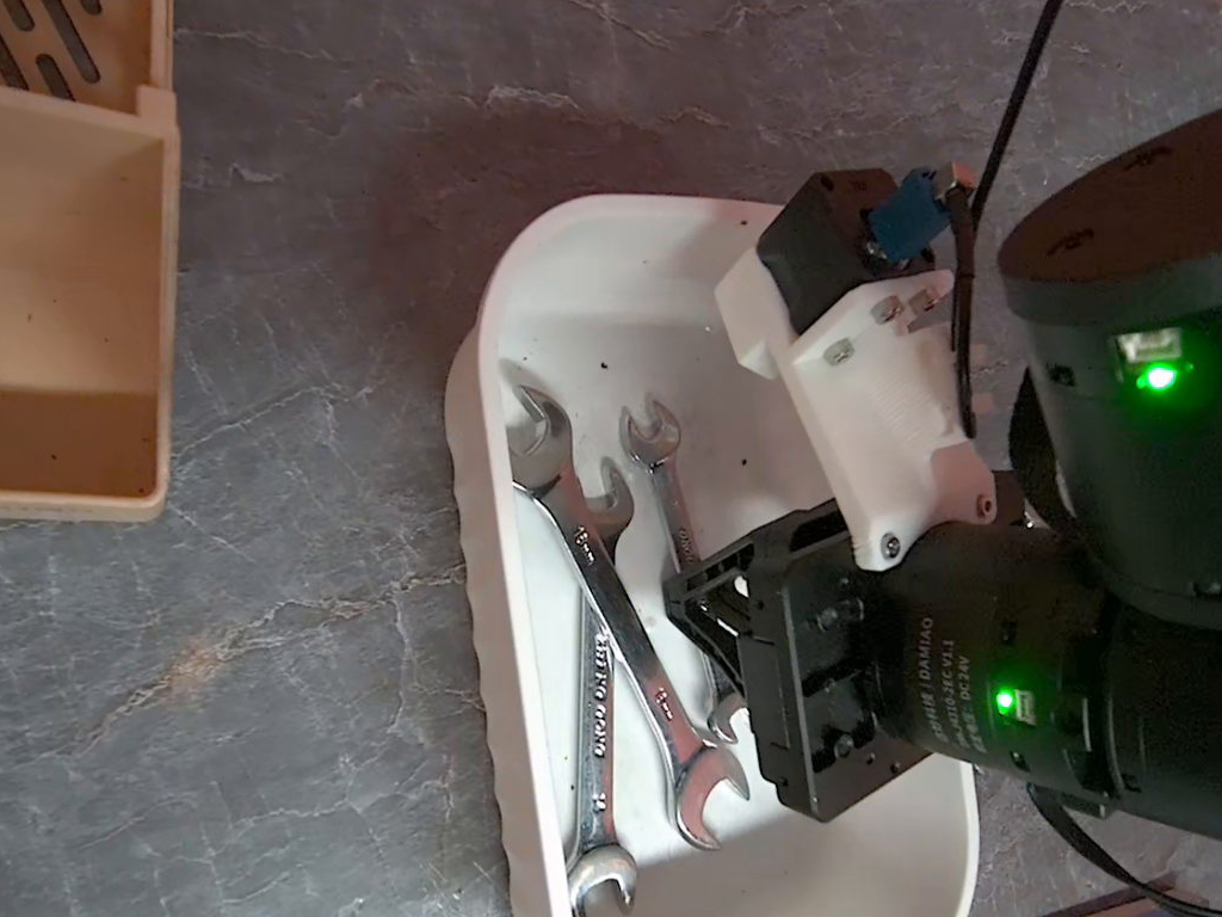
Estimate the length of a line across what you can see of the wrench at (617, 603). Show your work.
Physical size: about 15.9 cm
Opposite edges: (515, 386), (709, 798)
Size in the image = sqrt((709 - 515)^2 + (798 - 386)^2) = 455 px
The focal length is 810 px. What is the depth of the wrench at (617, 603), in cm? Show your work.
Depth = focal length * physical size / size in the image = 810 * 15.9 / 455 = 28.3 cm
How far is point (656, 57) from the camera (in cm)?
32.4
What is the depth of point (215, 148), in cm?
24.7
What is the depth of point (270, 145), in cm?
25.5
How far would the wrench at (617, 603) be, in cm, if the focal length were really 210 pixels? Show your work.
Depth = focal length * physical size / size in the image = 210 * 15.9 / 455 = 7.3 cm
